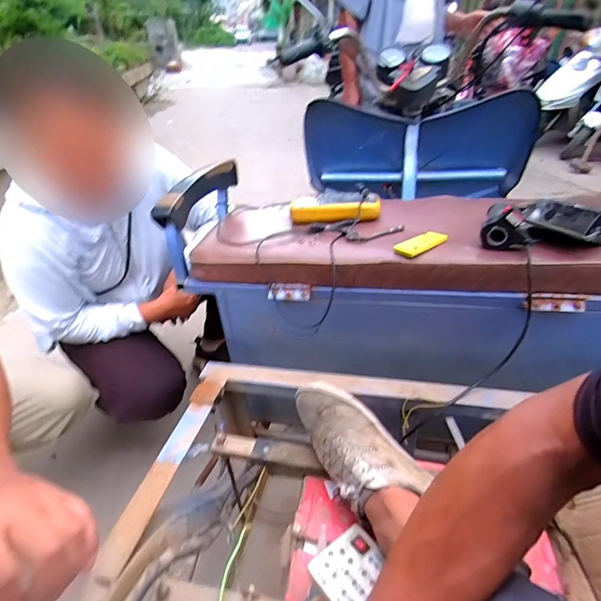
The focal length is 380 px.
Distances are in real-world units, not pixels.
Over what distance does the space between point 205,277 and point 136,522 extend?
0.384 m

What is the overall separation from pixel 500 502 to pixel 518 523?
0.017 meters

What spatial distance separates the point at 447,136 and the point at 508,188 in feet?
0.820

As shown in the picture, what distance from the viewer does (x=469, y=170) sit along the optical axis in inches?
44.54

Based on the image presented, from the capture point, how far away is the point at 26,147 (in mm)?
655

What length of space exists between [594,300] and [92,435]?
1.232 meters

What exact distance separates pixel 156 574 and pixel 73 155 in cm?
68.3

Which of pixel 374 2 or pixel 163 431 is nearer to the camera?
pixel 163 431

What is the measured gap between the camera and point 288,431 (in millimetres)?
823

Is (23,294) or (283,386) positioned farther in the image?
(23,294)

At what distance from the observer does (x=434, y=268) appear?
0.575m

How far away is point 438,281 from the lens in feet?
1.921

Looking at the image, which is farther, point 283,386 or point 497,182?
point 497,182

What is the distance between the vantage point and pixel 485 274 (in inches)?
22.06

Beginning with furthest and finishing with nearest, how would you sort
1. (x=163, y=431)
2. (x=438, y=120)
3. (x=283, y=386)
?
(x=163, y=431)
(x=438, y=120)
(x=283, y=386)

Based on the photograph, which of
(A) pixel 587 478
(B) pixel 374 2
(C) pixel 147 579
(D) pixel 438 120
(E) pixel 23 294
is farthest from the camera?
(B) pixel 374 2

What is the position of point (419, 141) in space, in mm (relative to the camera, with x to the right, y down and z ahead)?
(348, -466, 1110)

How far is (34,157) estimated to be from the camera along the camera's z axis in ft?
2.188

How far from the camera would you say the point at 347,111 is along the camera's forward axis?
1.083m

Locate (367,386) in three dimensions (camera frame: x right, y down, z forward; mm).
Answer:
(111, 143, 629)

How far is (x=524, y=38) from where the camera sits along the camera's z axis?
3.008 feet

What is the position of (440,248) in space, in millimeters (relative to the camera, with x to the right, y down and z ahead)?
(218, -81, 590)

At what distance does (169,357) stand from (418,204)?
69.8 cm
